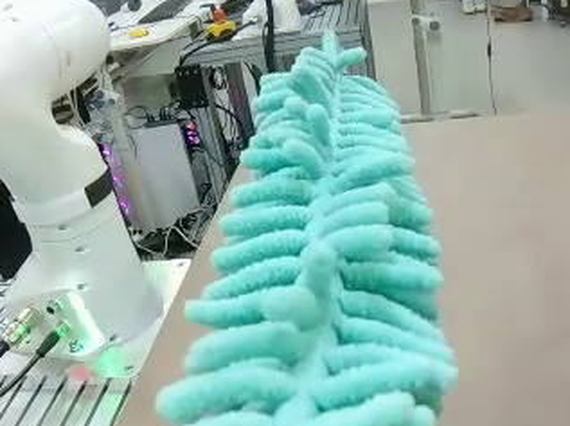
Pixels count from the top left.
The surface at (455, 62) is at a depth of 3.91 metres.
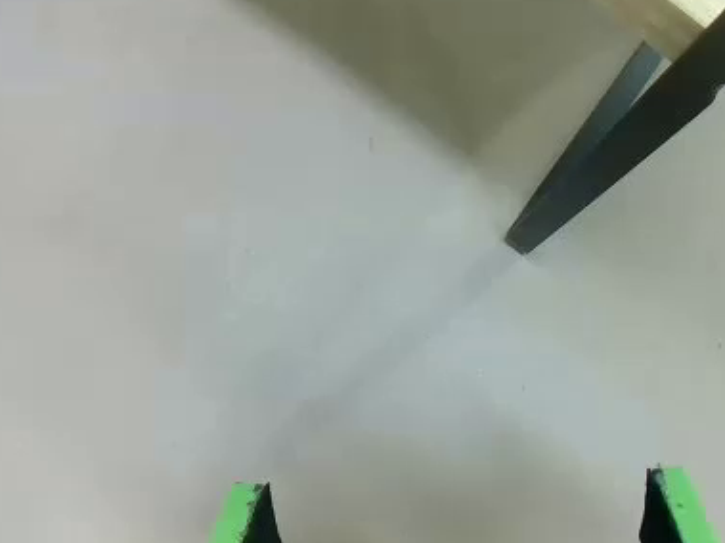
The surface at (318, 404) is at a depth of 0.25 metres.
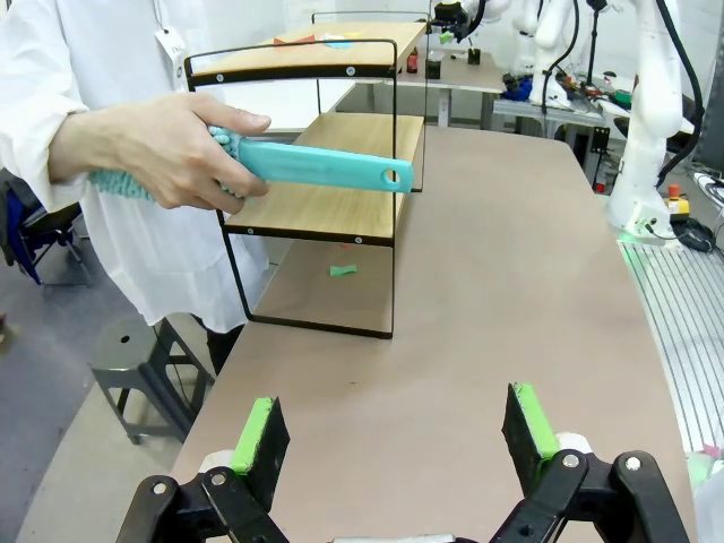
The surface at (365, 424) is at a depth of 0.44 metres.
